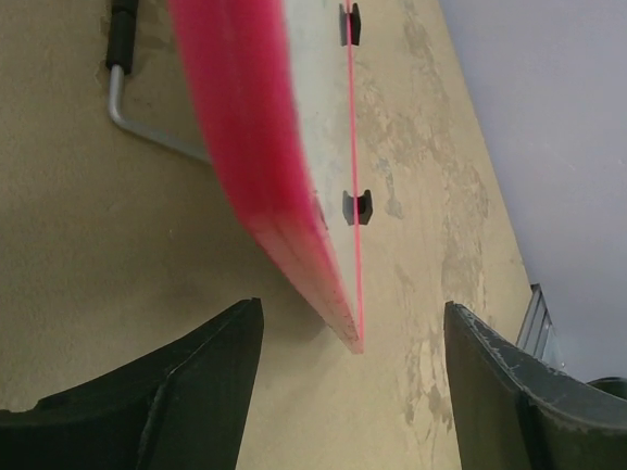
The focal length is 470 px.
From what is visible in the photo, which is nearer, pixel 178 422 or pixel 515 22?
pixel 178 422

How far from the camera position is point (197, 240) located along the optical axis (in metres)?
0.235

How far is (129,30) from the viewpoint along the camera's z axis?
22.6 cm

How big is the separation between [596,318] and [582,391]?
2.430ft

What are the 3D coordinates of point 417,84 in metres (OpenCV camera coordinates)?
(0.118, -0.170, 0.515)

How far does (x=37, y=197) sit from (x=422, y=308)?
30.4 cm

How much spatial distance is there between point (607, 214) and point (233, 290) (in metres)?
0.617

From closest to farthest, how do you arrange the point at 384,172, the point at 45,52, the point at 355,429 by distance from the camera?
the point at 45,52 → the point at 355,429 → the point at 384,172

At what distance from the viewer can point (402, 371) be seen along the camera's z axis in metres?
0.354

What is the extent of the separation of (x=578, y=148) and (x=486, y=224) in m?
0.193

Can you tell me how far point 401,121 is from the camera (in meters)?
0.460

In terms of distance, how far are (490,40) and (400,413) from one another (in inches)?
21.96

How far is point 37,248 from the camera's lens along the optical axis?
18.1 cm

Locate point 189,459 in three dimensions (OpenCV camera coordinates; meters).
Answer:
(-0.024, 0.044, 0.095)

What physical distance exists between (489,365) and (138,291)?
0.158 meters

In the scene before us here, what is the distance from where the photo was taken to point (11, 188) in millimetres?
180

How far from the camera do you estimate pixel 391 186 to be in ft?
1.347

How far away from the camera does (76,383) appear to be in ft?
0.590

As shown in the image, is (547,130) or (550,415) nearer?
(550,415)

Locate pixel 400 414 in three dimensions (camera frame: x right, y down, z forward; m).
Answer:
(0.065, 0.133, 0.339)

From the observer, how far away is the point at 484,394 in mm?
93

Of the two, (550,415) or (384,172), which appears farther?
(384,172)

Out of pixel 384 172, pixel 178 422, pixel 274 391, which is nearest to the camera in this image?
pixel 178 422
